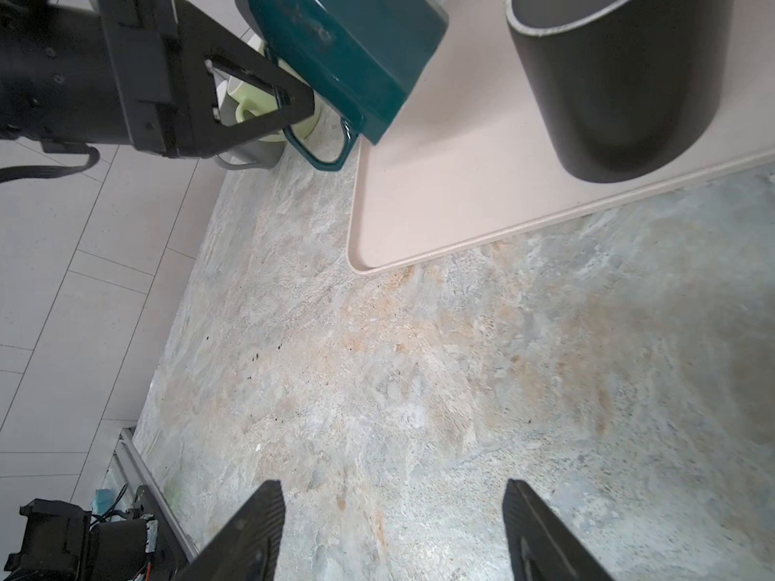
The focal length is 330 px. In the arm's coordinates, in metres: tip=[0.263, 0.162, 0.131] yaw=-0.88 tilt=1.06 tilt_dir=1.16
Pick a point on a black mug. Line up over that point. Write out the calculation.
Black mug: pixel (622, 63)
Where the gripper would land: (532, 482)
Error right in the image ≈ 0.088 m
Error up in the image ≈ 0.150 m
Image right, in the arm's axes = (cos(yaw), sin(yaw)) = (cos(-0.88), sin(-0.88)) = (0.637, -0.771)
Image up, in the arm's axes = (-sin(yaw), cos(yaw)) = (0.771, 0.637)
Move = error right × image right + error up × image up = 0.088 × (0.637, -0.771) + 0.150 × (0.771, 0.637) = (0.172, 0.028) m
New position = tip + move = (0.263, 0.162) + (0.172, 0.028) = (0.435, 0.190) m
Length of the move = √(0.172² + 0.028²) = 0.174 m
Lined up already (within 0.02 m)? 0.174 ≥ 0.02, so no
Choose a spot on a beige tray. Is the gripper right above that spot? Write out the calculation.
Beige tray: pixel (464, 180)
Where the gripper would land: (532, 482)
Error right in the image ≈ -0.018 m
Error up in the image ≈ 0.213 m
Image right, in the arm's axes = (cos(yaw), sin(yaw)) = (cos(-0.88), sin(-0.88)) = (0.637, -0.771)
Image up, in the arm's axes = (-sin(yaw), cos(yaw)) = (0.771, 0.637)
Move = error right × image right + error up × image up = -0.018 × (0.637, -0.771) + 0.213 × (0.771, 0.637) = (0.153, 0.150) m
New position = tip + move = (0.263, 0.162) + (0.153, 0.150) = (0.416, 0.312) m
Length of the move = √(0.153² + 0.150²) = 0.214 m
Lined up (within 0.02 m)? 0.214 ≥ 0.02, so no
